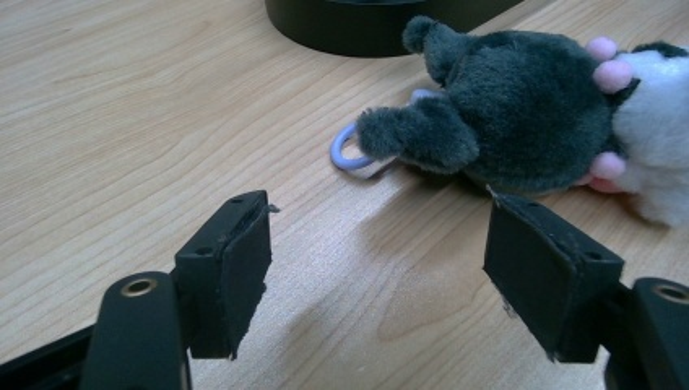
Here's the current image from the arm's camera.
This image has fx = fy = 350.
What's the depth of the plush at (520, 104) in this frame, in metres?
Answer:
Approximately 0.113 metres.
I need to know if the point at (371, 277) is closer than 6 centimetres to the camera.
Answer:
no
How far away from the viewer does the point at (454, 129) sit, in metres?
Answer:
0.117 metres, roughly.
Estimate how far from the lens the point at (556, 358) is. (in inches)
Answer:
Roughly 2.8 inches.
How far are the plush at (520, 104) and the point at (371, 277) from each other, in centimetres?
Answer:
About 7.7 centimetres.
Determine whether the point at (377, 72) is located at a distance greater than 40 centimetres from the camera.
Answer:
no
